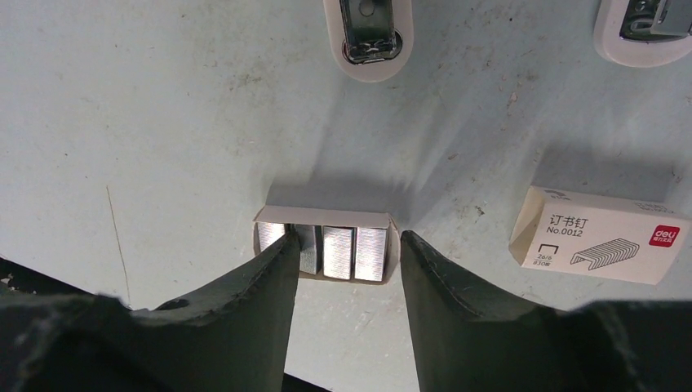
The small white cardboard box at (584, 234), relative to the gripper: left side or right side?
right
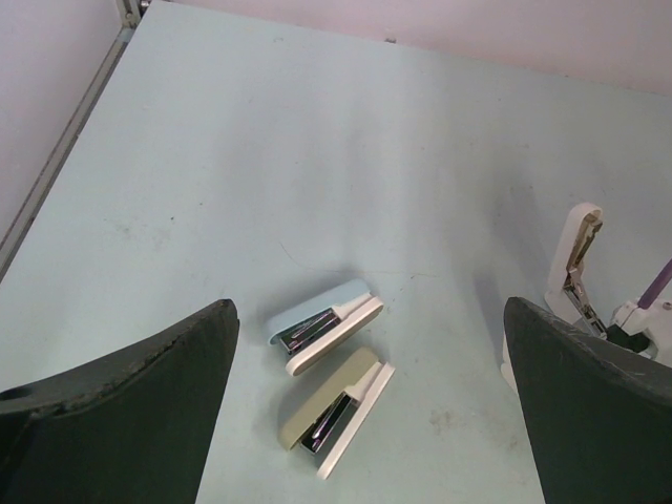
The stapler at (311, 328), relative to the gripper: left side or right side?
left
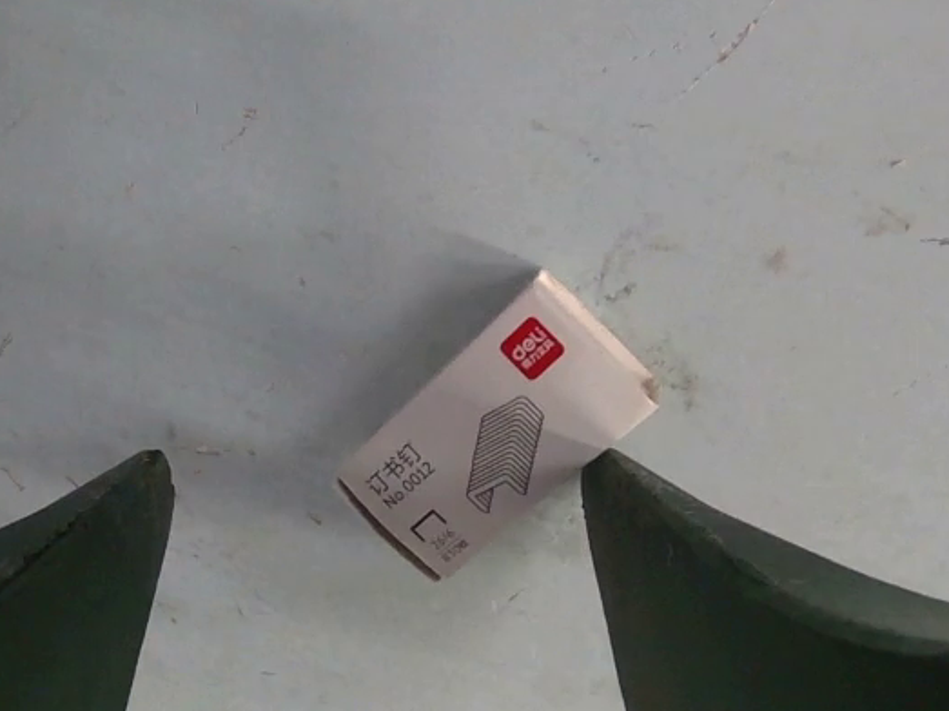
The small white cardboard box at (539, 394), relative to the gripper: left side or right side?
right
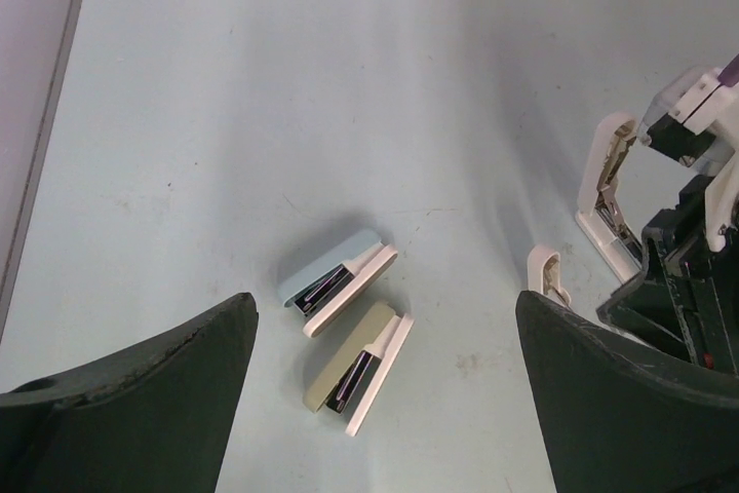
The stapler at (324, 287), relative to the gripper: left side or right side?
left
